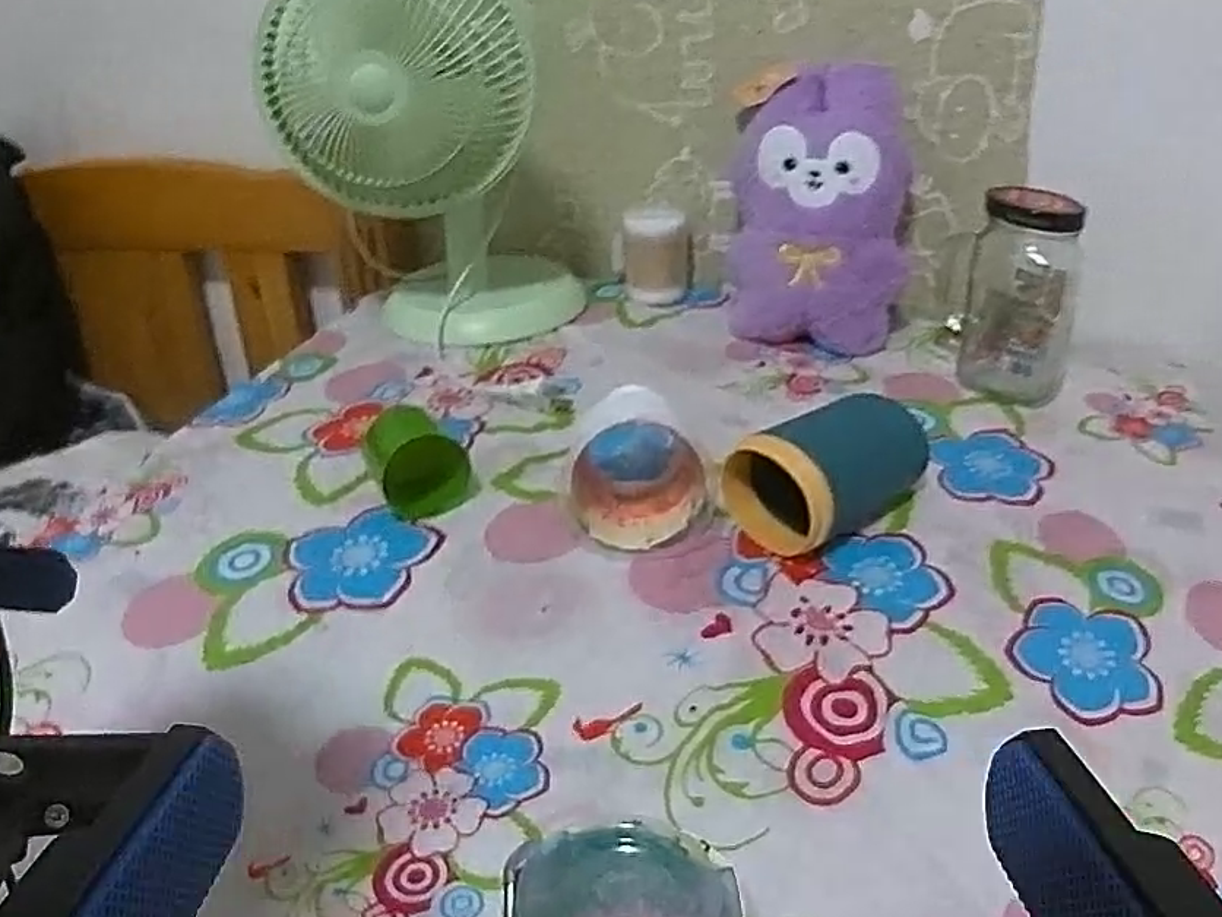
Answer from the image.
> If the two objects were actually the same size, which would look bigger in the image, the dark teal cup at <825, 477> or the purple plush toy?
the dark teal cup
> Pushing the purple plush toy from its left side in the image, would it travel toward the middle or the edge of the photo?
the edge
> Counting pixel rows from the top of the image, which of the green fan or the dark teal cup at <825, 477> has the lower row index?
the green fan
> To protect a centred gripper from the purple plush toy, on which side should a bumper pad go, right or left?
right
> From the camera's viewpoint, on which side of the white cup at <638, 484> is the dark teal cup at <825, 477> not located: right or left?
left
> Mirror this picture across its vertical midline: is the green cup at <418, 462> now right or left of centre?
right
